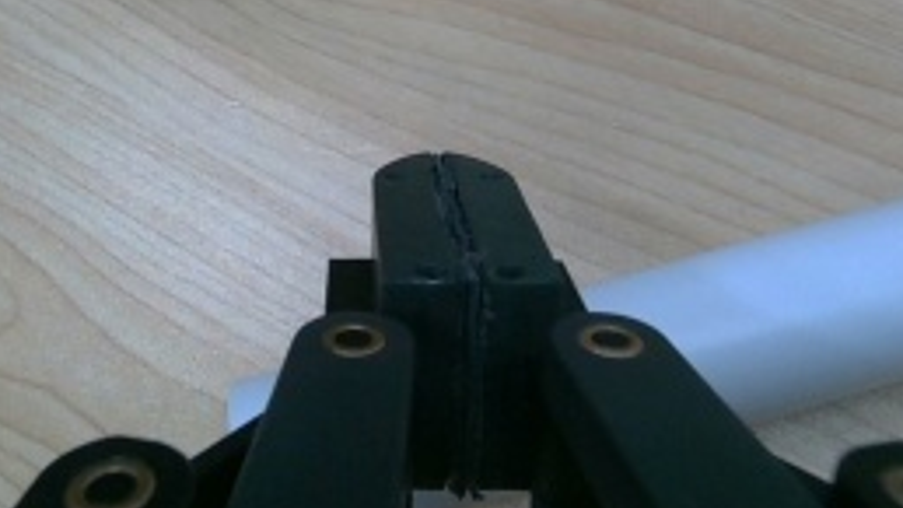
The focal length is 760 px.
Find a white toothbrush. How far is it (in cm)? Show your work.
Pixel: (897, 282)
Edge pixels: (847, 214), (891, 380)
Size in pixels = √((891 - 847)² + (380 - 214)²) = 172 px
True size ≈ 2.6 cm
Distance = focal length × true size / size in pixels = 760 × 2.6 / 172 = 11.5 cm
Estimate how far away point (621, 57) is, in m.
0.15
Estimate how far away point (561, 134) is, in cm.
14.4
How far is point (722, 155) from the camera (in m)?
0.14
